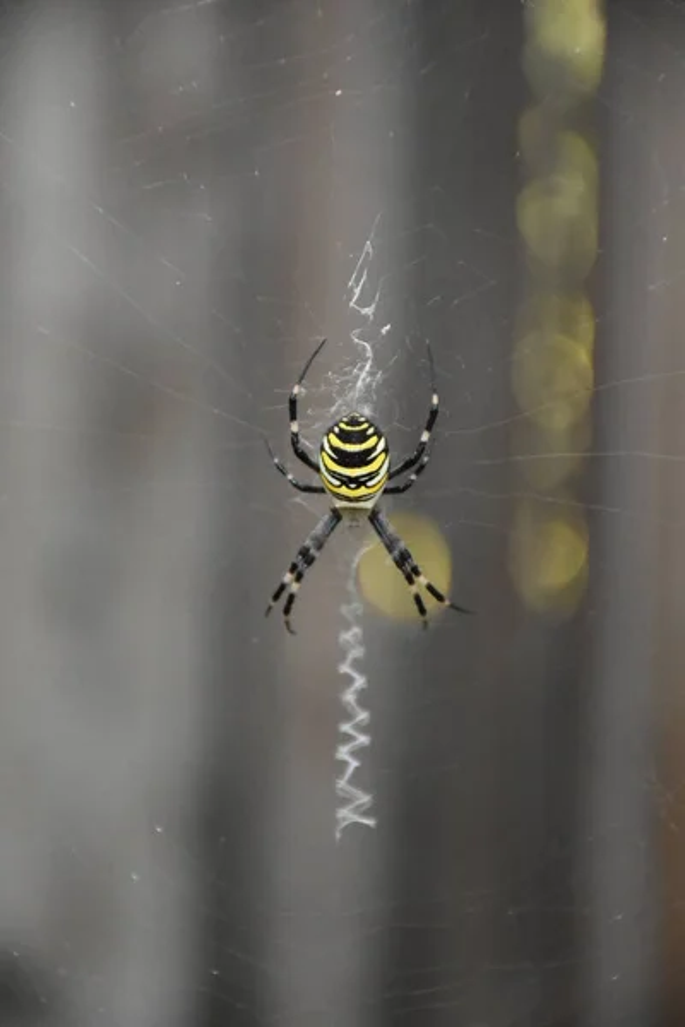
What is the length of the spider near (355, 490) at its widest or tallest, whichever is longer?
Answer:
0.035 metres
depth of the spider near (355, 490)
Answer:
0.129 metres
